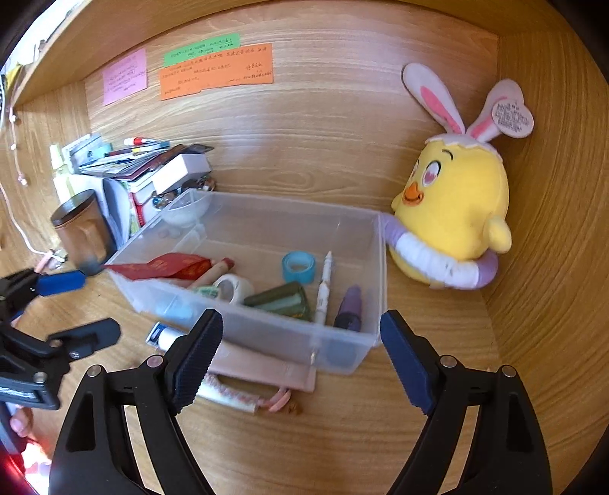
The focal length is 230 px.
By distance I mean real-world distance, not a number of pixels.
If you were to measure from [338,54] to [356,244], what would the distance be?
10.04 inches

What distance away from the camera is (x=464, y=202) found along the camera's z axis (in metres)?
0.171

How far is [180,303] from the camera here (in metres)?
0.172

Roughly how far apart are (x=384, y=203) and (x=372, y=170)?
56mm

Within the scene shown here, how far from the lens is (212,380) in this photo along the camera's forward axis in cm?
16.2

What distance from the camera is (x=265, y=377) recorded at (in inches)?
6.66

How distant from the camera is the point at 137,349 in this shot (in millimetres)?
190

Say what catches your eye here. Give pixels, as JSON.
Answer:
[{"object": "clear bin", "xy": [343, 343]}]

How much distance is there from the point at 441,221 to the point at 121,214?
0.433m

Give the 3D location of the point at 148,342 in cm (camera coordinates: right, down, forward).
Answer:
(-15.8, 9.4, 19.6)

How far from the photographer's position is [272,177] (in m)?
0.357

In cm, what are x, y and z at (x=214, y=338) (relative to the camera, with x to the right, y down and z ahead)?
(-3.8, 3.8, 9.4)

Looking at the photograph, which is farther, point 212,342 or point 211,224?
point 211,224

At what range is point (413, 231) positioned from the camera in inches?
8.37

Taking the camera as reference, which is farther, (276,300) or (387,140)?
(387,140)

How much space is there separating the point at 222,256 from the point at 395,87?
32.5 centimetres

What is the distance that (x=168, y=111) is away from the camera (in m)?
0.306

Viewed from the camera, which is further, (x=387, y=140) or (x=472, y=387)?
(x=387, y=140)
